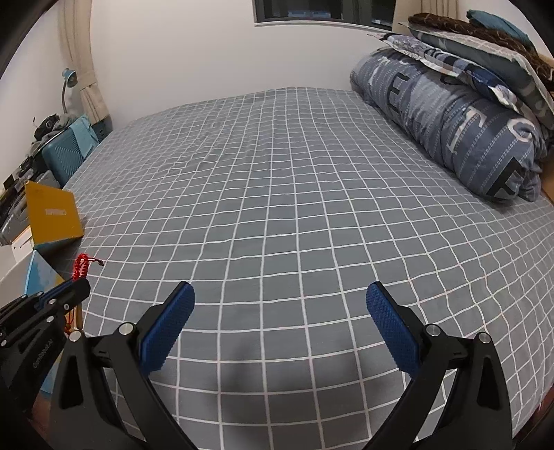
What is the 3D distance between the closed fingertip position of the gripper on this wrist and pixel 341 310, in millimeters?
135

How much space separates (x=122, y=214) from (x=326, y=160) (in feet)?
1.694

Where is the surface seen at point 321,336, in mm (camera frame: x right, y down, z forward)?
(41, 121, 207)

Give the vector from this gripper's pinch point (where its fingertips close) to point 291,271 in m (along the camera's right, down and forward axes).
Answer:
(0.010, 0.024, 0.144)

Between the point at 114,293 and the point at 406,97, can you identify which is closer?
the point at 114,293

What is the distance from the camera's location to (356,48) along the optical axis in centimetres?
73.7

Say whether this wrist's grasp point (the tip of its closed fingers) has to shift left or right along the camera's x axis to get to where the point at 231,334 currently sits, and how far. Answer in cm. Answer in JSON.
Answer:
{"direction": "left", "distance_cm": 5.9}

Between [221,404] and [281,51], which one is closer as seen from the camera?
[221,404]

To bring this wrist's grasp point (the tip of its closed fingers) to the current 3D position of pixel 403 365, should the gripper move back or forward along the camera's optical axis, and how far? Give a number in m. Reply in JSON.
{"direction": "back", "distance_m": 0.068}

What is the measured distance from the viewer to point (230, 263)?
28.9 centimetres

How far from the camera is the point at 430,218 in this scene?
32.0 centimetres

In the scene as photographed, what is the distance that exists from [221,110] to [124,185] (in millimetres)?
537

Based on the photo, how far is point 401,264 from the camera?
0.263m

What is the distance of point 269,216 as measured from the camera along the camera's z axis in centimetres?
35.9

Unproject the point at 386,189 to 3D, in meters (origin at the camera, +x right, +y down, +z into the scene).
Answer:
(0.213, -0.075, 0.399)

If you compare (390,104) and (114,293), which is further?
(390,104)

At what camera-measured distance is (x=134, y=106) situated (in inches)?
33.69

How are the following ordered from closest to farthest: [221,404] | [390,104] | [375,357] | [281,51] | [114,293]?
[221,404] → [375,357] → [114,293] → [390,104] → [281,51]

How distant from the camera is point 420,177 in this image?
43.2 centimetres

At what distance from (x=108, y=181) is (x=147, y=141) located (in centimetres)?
27.3

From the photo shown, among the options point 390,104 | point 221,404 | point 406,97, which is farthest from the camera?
point 390,104

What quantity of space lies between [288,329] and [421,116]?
0.641 meters

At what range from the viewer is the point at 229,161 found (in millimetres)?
532

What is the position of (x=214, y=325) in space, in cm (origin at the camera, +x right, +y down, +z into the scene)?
(-8.0, 11.7, 22.0)

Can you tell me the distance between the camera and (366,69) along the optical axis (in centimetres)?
69.3

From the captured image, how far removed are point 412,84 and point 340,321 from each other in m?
0.696

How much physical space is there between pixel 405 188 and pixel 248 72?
90.5cm
